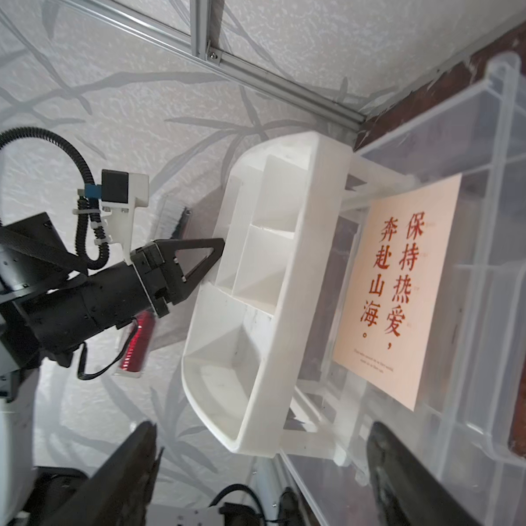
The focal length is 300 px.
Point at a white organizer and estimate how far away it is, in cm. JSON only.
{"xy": [285, 190], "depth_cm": 26.3}
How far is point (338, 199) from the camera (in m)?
0.21
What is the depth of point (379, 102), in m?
0.60
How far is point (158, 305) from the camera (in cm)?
29.7
